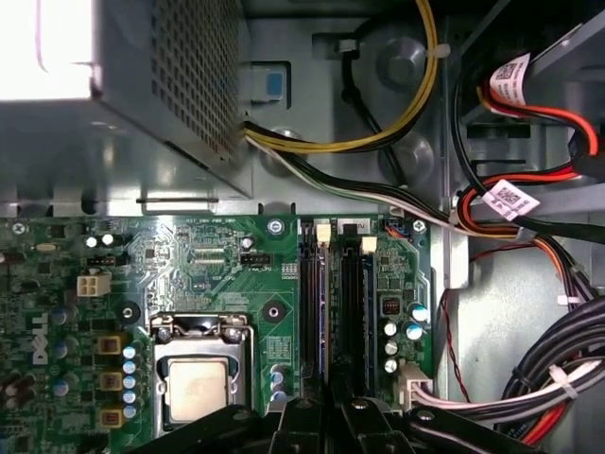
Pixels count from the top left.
How far into the scene is the surface at column 352, row 320, counting from the camera? Use a full sentence.
Answer:
In camera coordinates, the surface at column 352, row 320 has a depth of 0.182 m.
How far away does the surface at column 272, row 235 sit from the point where this was shot? Use a full sentence.
Answer:
The range from the camera to the surface at column 272, row 235 is 0.192 m.
Note to self: check how much farther the surface at column 66, row 209 is from the camera than the surface at column 485, row 414. Use a full sentence.
Answer:
Along the depth axis, the surface at column 66, row 209 lies beyond the surface at column 485, row 414 by 0.056 m.
distance camera the surface at column 379, row 372
Use a full sentence.
Answer:
The z-distance from the camera to the surface at column 379, row 372 is 0.181 m.
depth from camera for the surface at column 17, row 392
Use a full sentence.
Answer:
From where the picture was taken, the surface at column 17, row 392 is about 0.189 m away.
